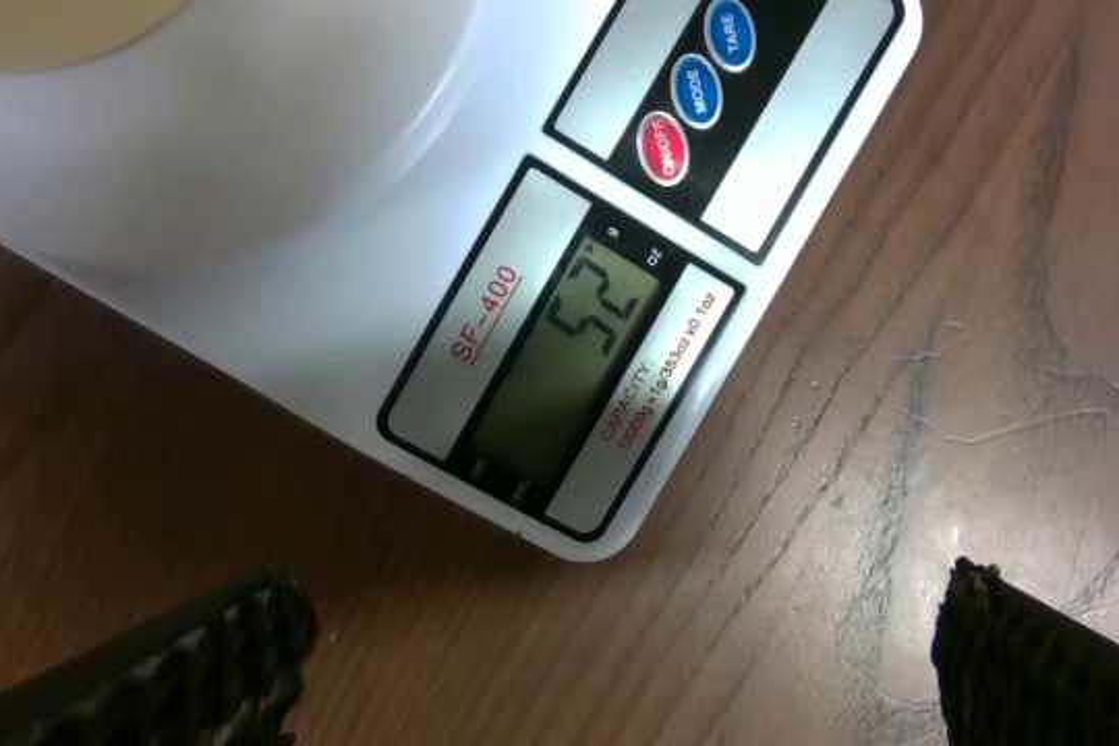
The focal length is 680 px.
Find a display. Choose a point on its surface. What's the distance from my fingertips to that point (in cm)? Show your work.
Where the fingertips would meet: pixel (623, 612), depth ≈ 9.5 cm
Display: pixel (546, 405), depth ≈ 14.8 cm
Ahead = object depth − fingertip depth = 14.8 − 9.5 = 5.3 cm
Right of the fingertips ≈ -1.8 cm
Down from the fingertips ≈ -2.7 cm
Straight-line distance = √(ahead² + right² + down²) = √(5.3² + (-1.8)² + (-2.7)²) = 6.2 cm
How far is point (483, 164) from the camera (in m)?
0.142
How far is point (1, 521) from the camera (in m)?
0.168
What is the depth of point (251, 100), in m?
0.127
